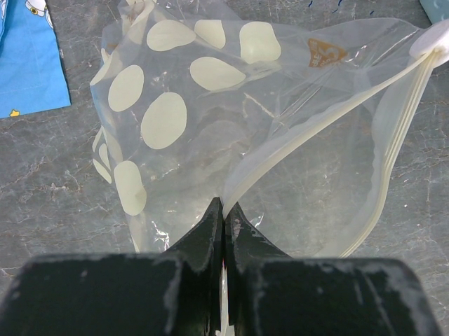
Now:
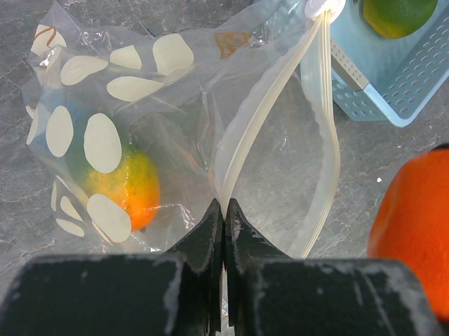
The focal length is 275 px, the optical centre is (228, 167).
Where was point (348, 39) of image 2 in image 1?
out of view
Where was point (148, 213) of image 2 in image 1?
hidden
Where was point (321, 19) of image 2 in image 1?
moved
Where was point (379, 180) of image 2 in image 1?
out of view
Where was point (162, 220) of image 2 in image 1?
hidden
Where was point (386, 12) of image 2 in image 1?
out of view
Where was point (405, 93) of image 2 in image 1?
out of view
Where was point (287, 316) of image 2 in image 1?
on the gripper
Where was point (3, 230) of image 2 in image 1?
[105, 200]
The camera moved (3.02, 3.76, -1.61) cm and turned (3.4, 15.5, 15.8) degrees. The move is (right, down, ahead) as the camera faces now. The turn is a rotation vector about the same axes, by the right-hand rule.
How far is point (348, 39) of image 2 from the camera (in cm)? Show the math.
Match in image 1: out of view, so can't triangulate
Estimated depth ≈ 34.2 cm
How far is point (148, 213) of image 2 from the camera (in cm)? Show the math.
Match in image 1: hidden, so can't triangulate
Estimated depth ≈ 25.5 cm
